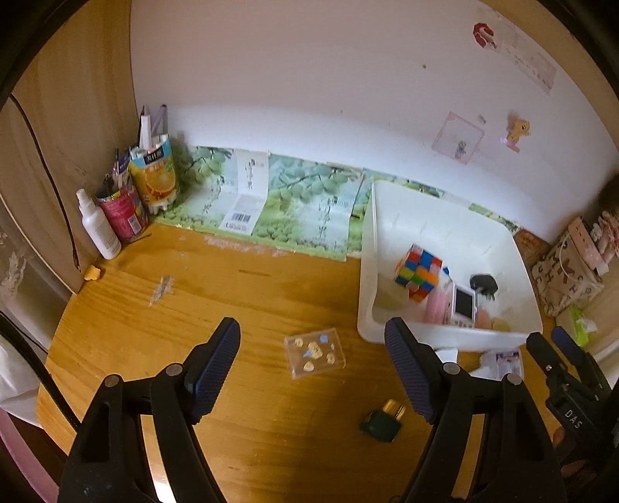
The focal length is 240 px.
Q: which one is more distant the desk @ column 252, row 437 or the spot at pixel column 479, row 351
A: spot at pixel column 479, row 351
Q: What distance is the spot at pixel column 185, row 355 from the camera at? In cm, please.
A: 24.4
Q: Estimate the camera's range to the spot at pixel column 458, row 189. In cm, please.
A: 33.9
